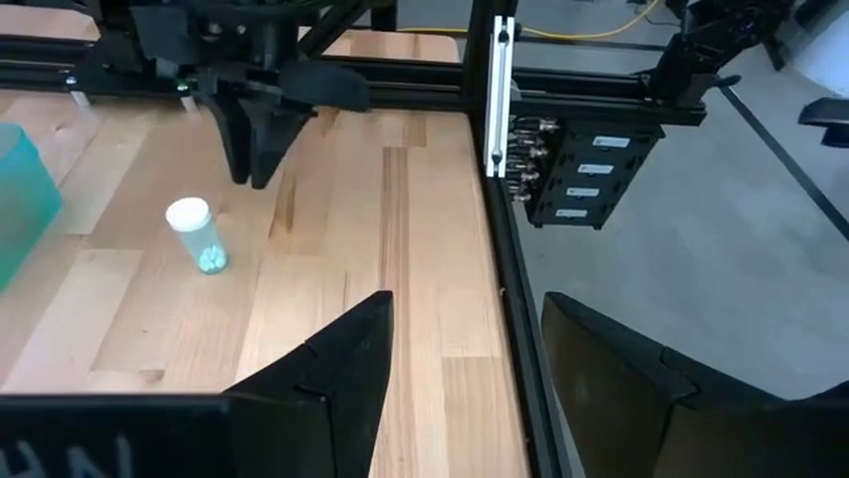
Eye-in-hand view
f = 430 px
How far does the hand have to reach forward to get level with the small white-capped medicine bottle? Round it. Roughly 0.19 meters ahead of the tips.
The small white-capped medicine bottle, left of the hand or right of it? Left, that's it.
